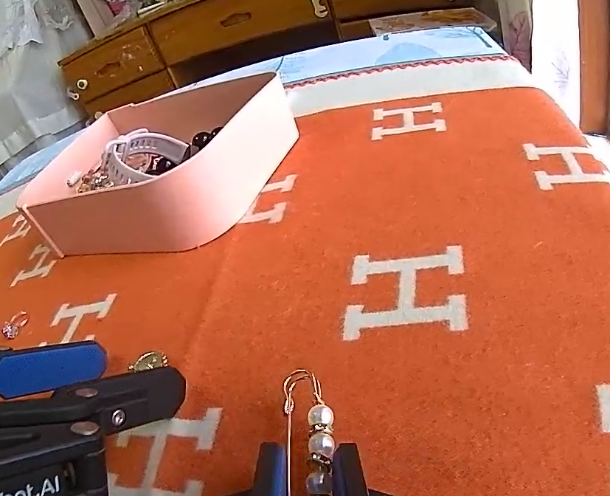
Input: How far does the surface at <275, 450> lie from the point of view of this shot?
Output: 105 millimetres.
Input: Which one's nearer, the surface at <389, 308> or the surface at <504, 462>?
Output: The surface at <504, 462>.
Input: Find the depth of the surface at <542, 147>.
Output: 222 millimetres.
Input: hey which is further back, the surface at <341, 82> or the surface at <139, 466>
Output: The surface at <341, 82>.
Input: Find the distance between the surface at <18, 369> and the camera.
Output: 147 millimetres.
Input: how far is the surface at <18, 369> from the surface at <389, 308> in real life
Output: 147 millimetres.
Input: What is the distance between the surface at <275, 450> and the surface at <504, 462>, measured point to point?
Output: 66 millimetres.
